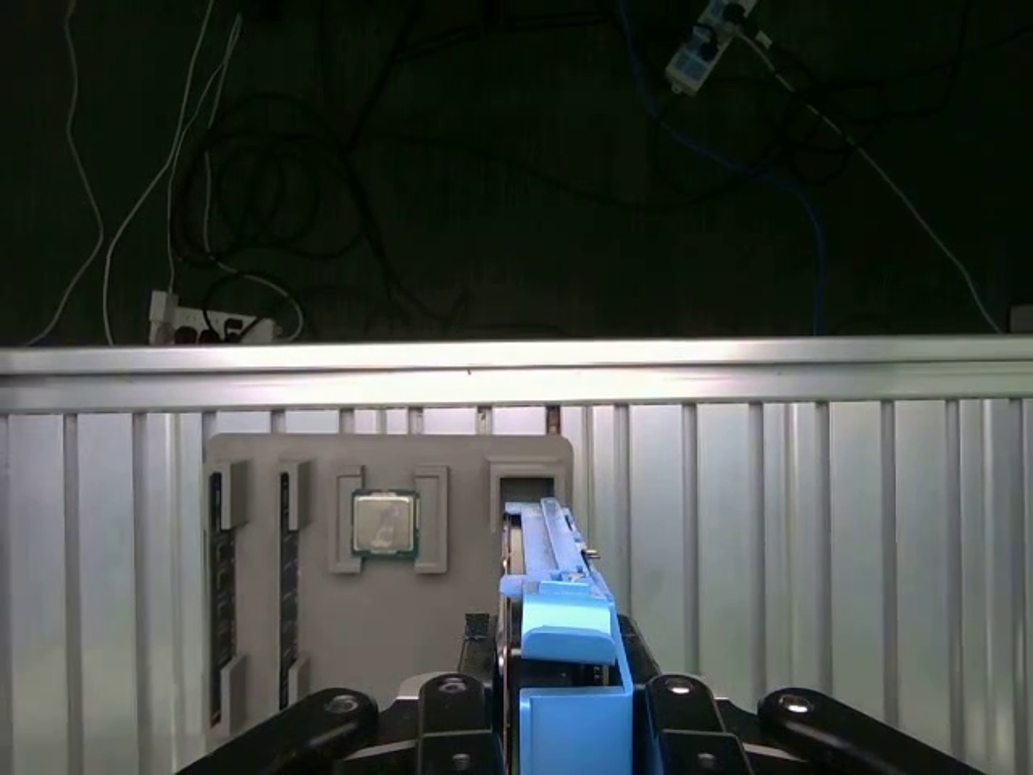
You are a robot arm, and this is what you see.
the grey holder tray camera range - 0.357 m.
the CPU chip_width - 0.035 m.
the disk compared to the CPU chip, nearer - The disk.
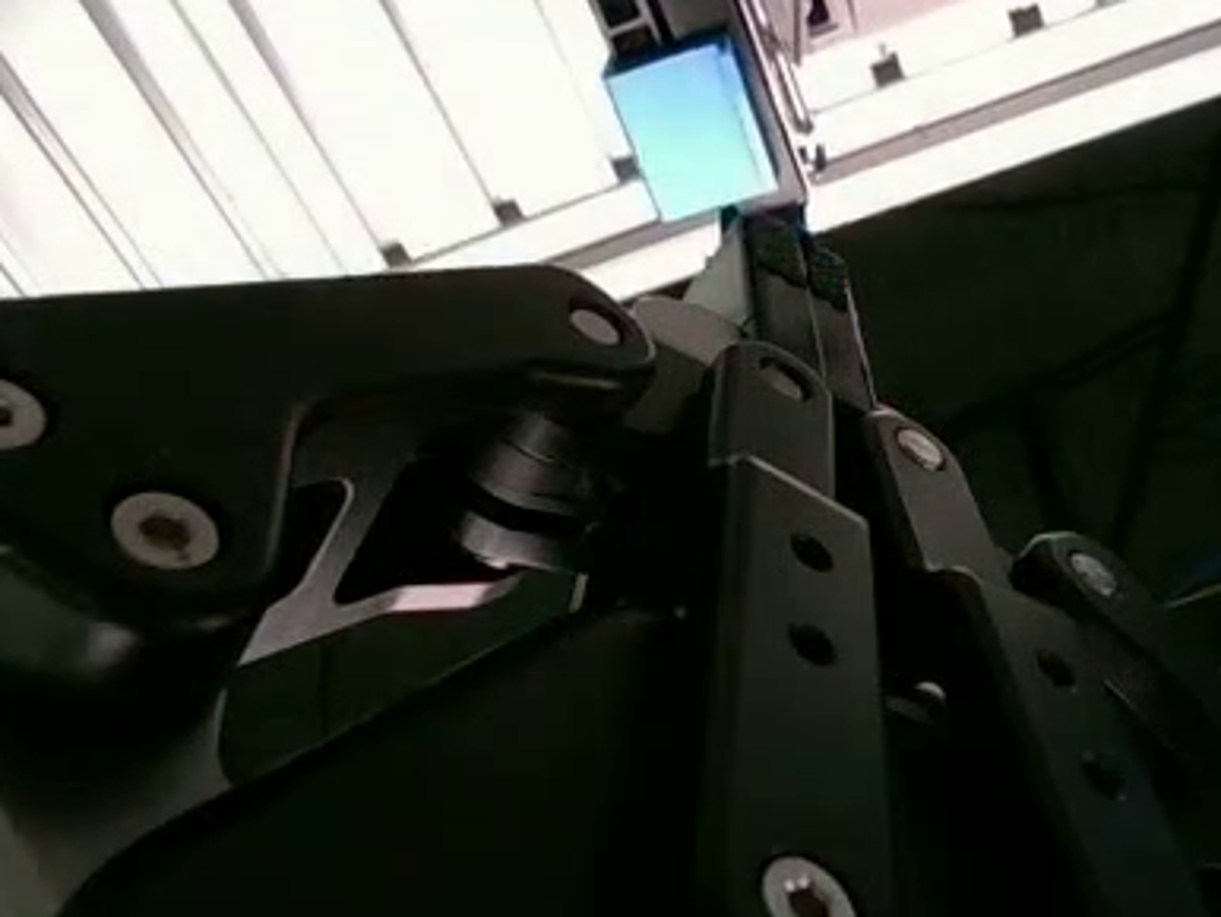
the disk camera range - 0.195 m.
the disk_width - 0.020 m.
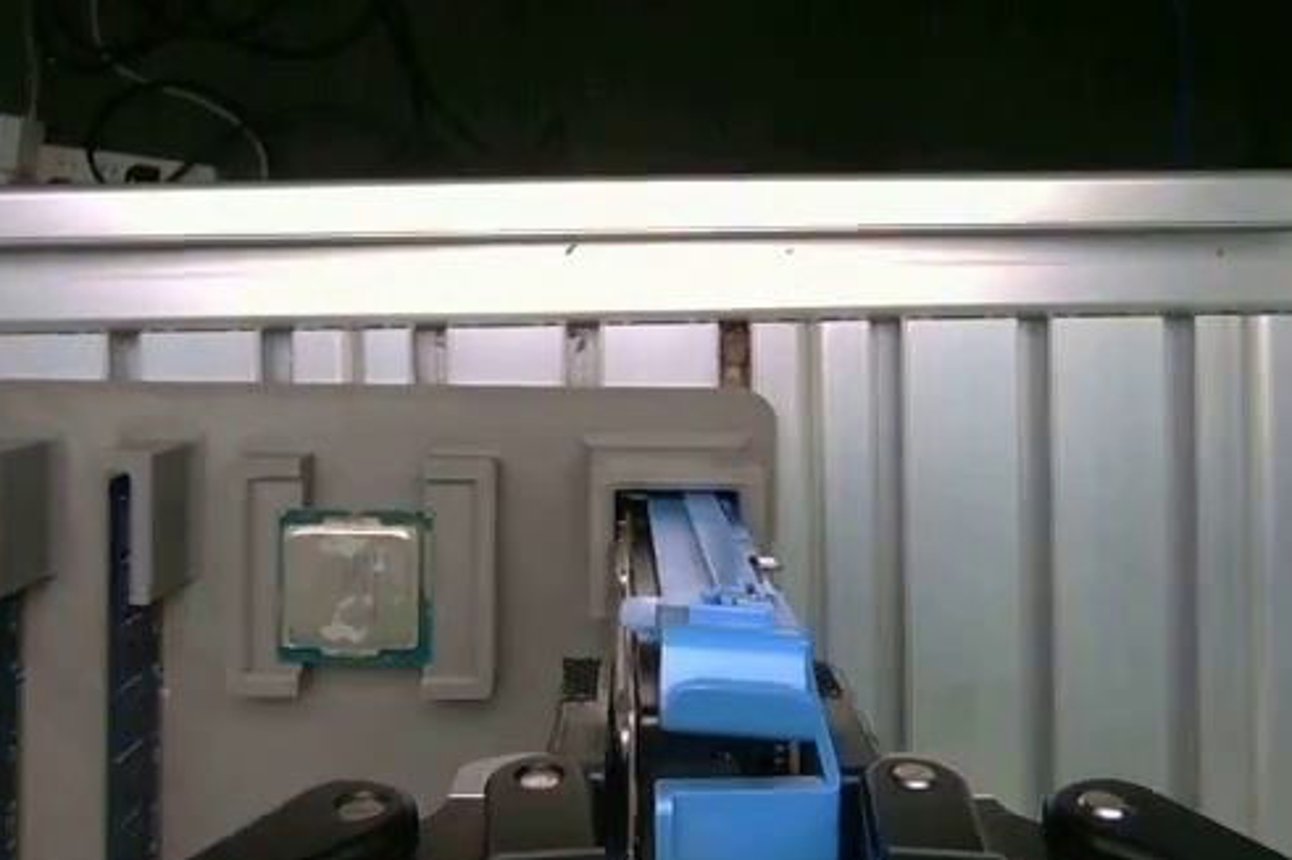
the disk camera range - 0.118 m.
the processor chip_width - 0.036 m.
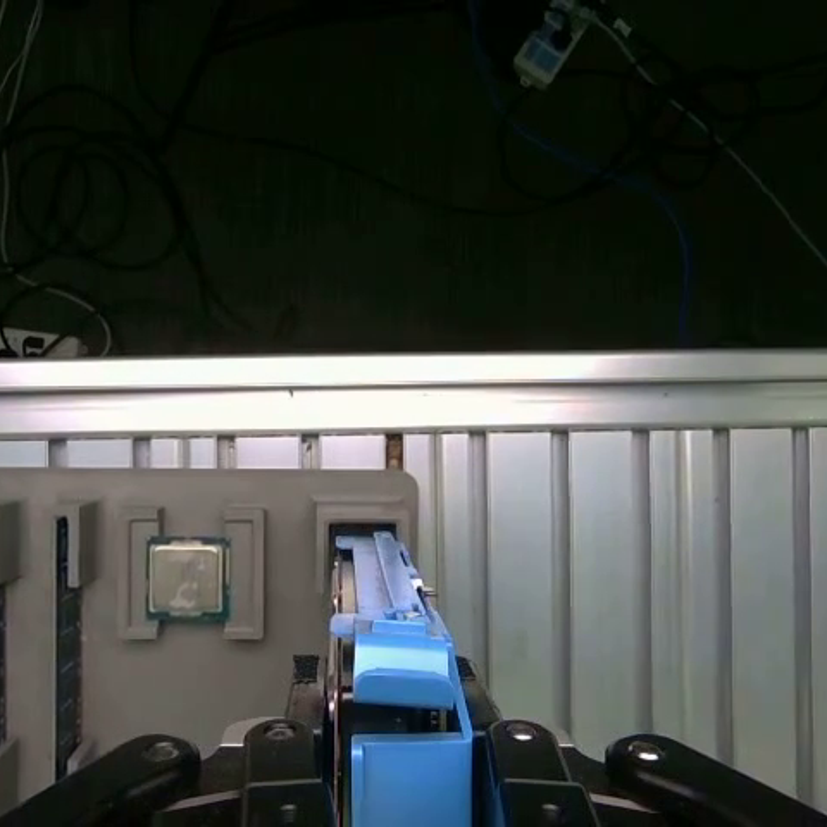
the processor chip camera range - 0.303 m.
